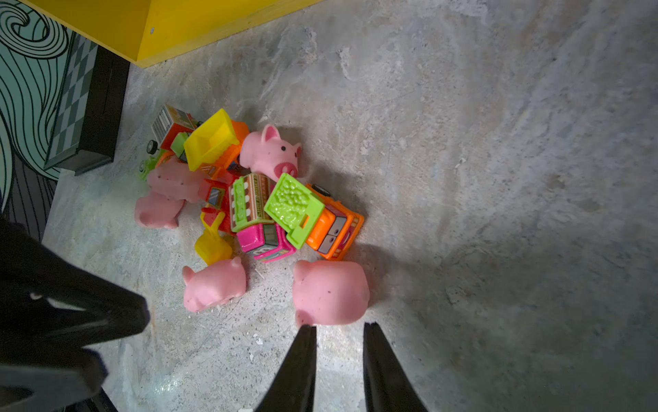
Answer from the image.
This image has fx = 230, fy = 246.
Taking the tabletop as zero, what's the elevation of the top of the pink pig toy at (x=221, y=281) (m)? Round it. 0.03 m
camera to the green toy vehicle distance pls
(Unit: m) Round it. 0.22 m
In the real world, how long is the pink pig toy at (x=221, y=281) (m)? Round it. 0.04 m
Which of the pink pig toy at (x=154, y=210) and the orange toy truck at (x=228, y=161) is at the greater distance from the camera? the pink pig toy
